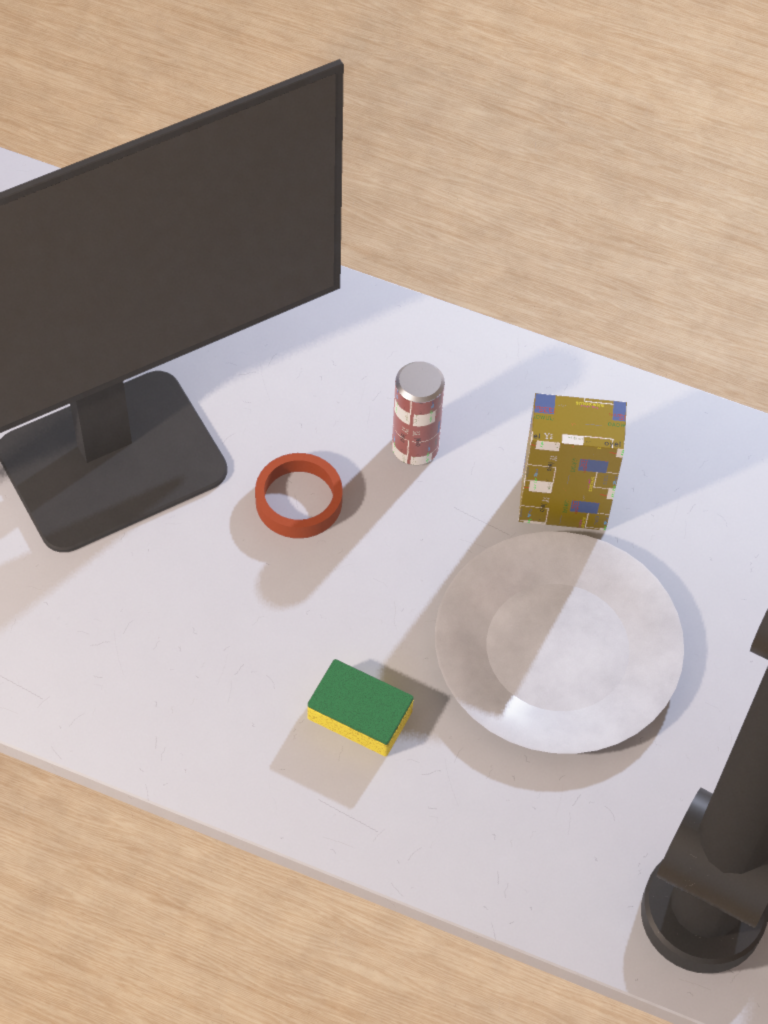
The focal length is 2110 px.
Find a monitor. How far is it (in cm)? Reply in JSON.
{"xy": [155, 295], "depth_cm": 213.2}
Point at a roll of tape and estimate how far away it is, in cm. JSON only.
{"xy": [291, 466], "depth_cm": 233.4}
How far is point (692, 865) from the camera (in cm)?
192.5
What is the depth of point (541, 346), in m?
2.442
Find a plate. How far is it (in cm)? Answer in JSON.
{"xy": [559, 642], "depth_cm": 224.0}
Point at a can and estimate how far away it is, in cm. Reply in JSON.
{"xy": [417, 412], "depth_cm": 225.8}
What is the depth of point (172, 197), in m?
2.021
